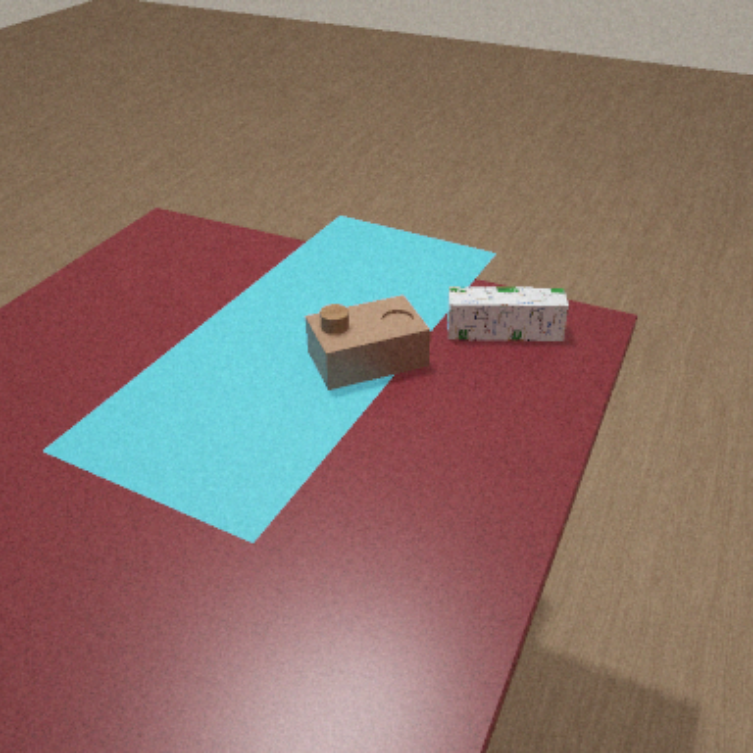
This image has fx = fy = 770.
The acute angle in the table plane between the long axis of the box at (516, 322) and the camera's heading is 87°.
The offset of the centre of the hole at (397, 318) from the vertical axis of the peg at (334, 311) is 81 millimeters.
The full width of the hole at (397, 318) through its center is 41 millimeters.
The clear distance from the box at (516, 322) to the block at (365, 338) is 48 millimeters.
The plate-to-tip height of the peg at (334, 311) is 22 millimeters.
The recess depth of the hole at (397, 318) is 5 millimeters.
